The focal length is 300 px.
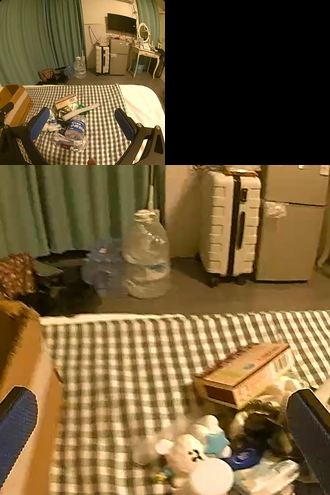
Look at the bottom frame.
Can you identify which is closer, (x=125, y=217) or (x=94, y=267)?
(x=94, y=267)

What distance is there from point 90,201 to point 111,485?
6.255 feet

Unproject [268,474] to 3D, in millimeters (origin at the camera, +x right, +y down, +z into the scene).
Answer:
(91, 129, 236)

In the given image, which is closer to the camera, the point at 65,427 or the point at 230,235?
the point at 65,427

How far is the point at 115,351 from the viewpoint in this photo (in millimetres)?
414

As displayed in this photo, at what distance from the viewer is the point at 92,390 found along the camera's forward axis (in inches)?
14.43

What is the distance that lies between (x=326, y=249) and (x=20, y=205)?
2106mm

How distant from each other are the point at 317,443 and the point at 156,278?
1513mm

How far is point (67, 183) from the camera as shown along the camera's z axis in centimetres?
174.7

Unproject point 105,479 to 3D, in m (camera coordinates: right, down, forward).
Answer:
(-0.059, 0.151, 0.276)

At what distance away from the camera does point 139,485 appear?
0.909ft

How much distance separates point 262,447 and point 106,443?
16.3 centimetres

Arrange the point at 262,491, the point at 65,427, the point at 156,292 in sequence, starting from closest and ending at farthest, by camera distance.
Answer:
the point at 262,491 → the point at 65,427 → the point at 156,292

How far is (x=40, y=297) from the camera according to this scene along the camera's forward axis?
1.391m

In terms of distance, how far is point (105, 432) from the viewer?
12.74 inches

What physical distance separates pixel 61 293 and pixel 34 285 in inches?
7.14

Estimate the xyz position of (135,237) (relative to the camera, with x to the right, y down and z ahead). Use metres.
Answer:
(-0.142, -0.453, 1.443)

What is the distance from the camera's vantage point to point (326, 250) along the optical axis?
190.0cm

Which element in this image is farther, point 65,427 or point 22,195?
point 22,195

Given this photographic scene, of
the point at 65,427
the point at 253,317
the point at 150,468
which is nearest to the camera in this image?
the point at 150,468

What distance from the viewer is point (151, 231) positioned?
143.1cm

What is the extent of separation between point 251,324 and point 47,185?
1.804 m

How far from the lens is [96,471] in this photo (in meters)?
0.282
